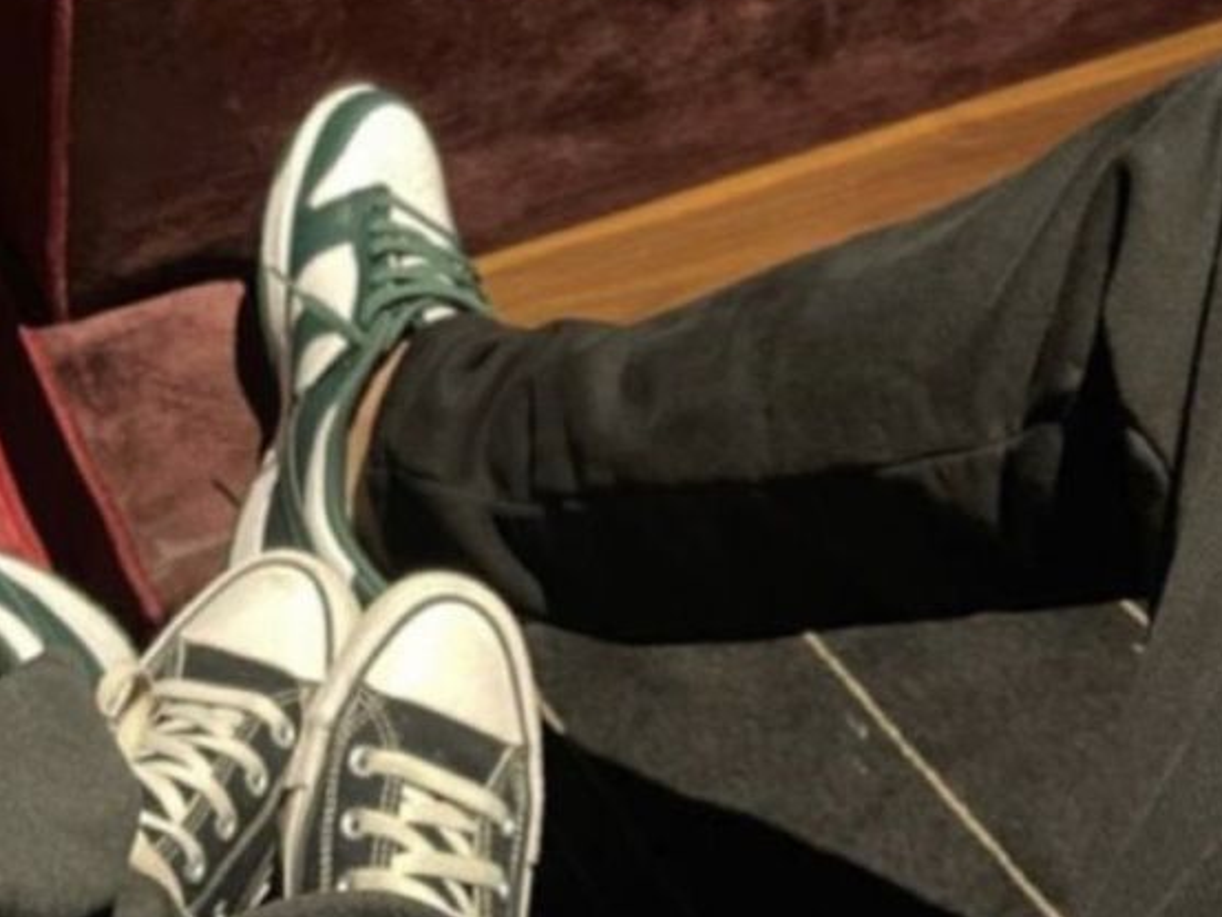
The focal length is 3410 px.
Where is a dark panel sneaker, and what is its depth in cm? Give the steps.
Location: (343, 306)
Opposite edges: (299, 549), (383, 93)
Size in the image = √((383 - 299)² + (549 - 93)²) = 464 px
Real size ≈ 23.8 cm
Distance = focal length × real size / size in the image = 3410 × 23.8 / 464 = 174.9 cm
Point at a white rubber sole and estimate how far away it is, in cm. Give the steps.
Location: (277, 306)
Opposite edges: (241, 562), (325, 93)
Size in the image = √((325 - 241)² + (562 - 93)²) = 476 px
Real size ≈ 24.7 cm
Distance = focal length × real size / size in the image = 3410 × 24.7 / 476 = 176.9 cm
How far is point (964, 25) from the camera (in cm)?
202.5
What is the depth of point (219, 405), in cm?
179.4
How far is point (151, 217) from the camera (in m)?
1.749
